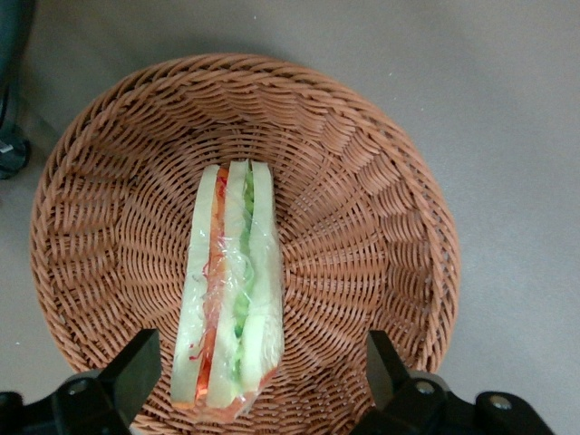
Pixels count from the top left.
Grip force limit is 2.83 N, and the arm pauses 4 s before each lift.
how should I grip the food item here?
Lightly, so it doesn't get squashed.
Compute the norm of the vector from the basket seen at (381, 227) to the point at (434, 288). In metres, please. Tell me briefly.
Straight line: 0.060 m.
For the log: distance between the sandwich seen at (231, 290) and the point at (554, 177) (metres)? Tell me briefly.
Roughly 0.237 m.
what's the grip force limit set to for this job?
2.83 N
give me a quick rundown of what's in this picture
A wrapped sandwich with white bread and red and green filling lies in a round brown wicker basket on a grey surface, with black gripper fingers at the bottom.
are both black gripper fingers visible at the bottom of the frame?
Yes, one shows on each side along the bottom edge.
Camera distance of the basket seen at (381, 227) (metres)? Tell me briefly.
Somewhere near 0.257 m.
